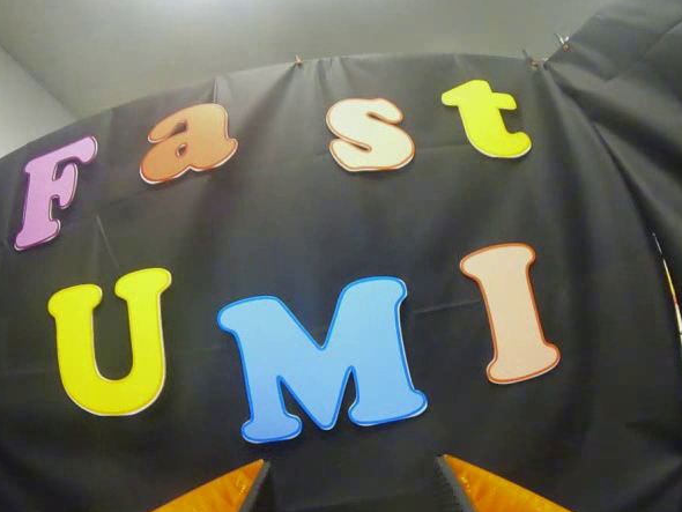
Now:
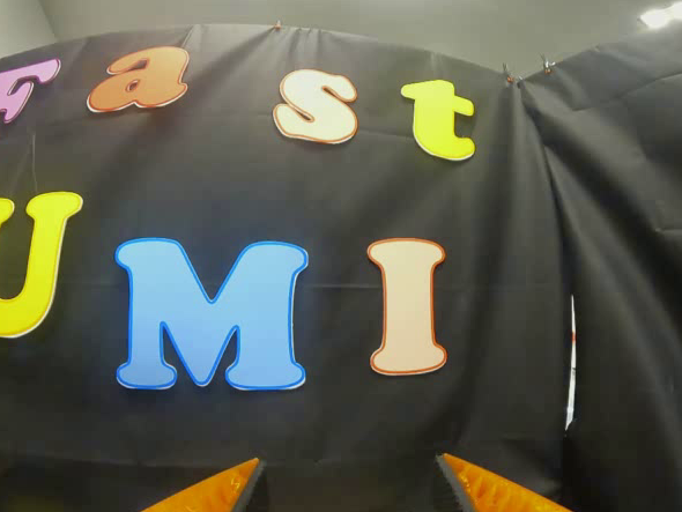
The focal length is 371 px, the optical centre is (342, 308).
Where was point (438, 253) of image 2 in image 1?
[528, 253]
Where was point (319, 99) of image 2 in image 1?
[369, 127]
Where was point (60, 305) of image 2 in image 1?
[173, 377]
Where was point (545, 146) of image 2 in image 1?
[594, 122]
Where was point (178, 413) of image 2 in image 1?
[309, 458]
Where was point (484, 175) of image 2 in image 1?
[548, 165]
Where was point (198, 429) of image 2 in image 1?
[331, 469]
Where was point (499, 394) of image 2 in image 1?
[618, 382]
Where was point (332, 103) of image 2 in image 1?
[382, 128]
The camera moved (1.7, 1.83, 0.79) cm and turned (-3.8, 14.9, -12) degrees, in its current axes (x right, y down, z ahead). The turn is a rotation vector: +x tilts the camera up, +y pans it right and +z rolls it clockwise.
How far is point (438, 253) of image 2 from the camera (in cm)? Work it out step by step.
In image 1: (528, 253)
Lens distortion: too large to triangulate
Depth by eye ~ 70.3 cm
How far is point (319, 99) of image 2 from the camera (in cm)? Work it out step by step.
In image 1: (369, 127)
Lens distortion: too large to triangulate
Depth by eye ~ 65.3 cm
